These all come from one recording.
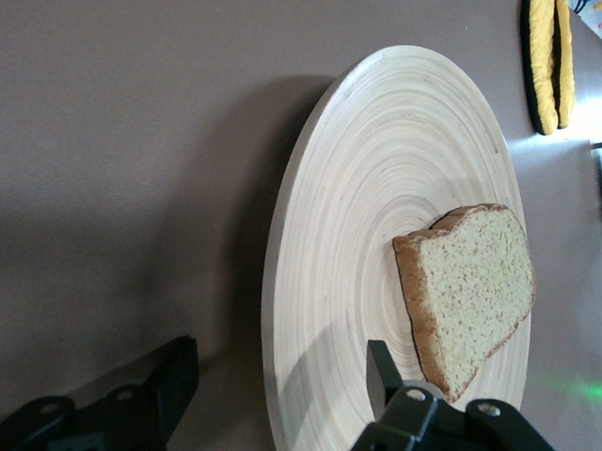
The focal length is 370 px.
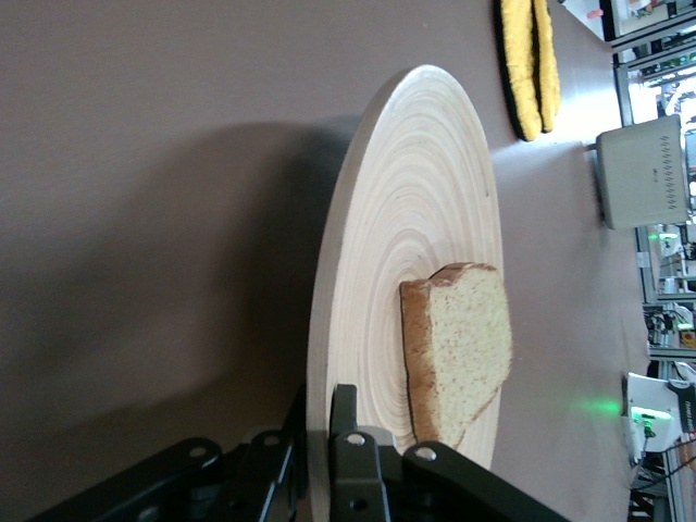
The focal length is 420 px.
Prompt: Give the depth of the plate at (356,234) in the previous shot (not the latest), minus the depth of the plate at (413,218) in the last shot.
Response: -1.4 in

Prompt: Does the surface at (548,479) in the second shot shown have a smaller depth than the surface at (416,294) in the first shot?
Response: no

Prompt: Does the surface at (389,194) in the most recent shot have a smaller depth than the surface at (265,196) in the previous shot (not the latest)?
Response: no

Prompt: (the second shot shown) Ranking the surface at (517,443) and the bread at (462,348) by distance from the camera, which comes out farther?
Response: the surface at (517,443)

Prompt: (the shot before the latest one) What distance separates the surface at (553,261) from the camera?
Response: 22.8 in

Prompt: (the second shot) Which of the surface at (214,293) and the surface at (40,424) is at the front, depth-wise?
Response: the surface at (40,424)

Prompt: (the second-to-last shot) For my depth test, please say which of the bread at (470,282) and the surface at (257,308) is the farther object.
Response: the bread at (470,282)

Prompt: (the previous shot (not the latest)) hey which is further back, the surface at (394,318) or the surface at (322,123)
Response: the surface at (394,318)

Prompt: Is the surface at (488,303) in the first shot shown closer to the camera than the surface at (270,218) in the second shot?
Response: no

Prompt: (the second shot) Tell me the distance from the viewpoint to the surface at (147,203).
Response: 6.9 in

